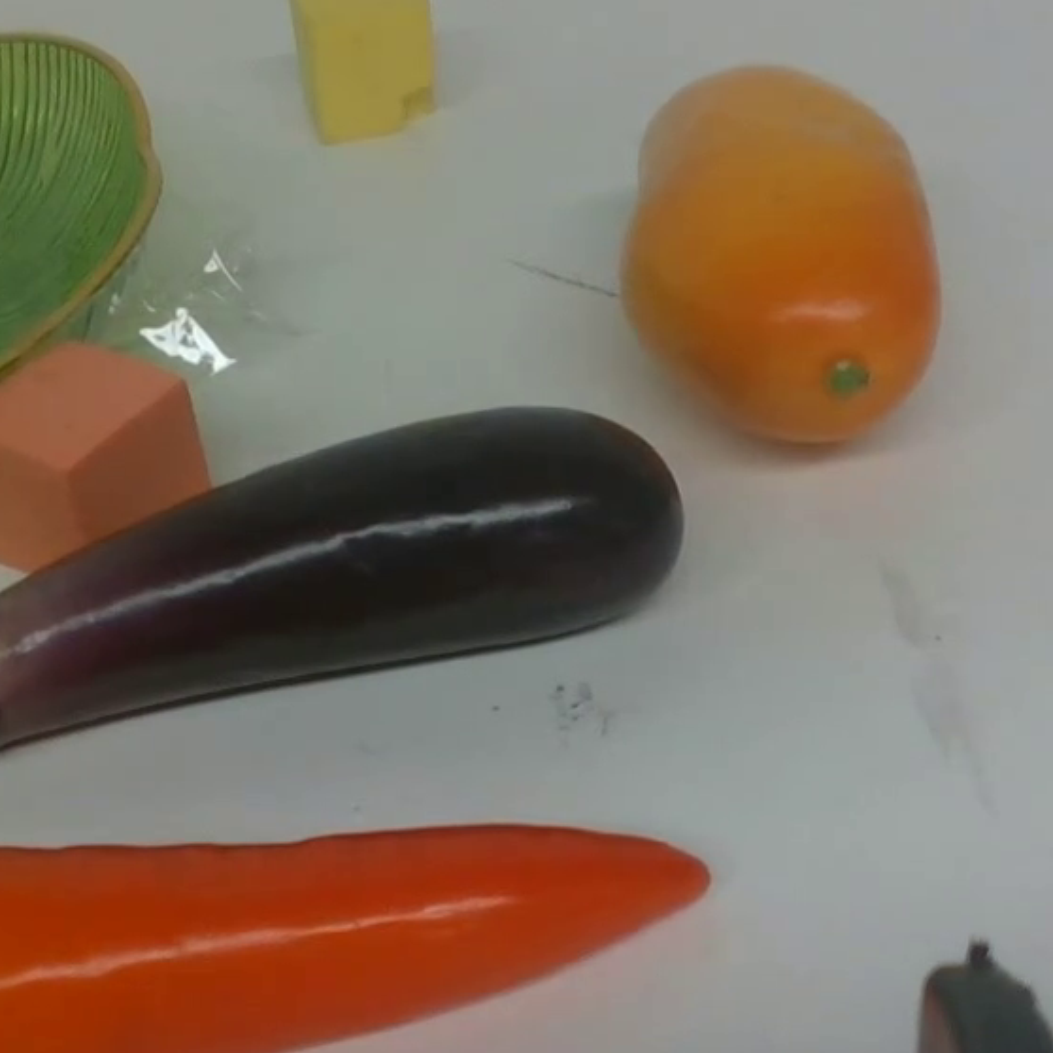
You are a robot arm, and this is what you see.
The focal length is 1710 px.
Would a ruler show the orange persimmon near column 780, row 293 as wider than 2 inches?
yes

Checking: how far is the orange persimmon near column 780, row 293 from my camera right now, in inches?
13.1 inches or so.

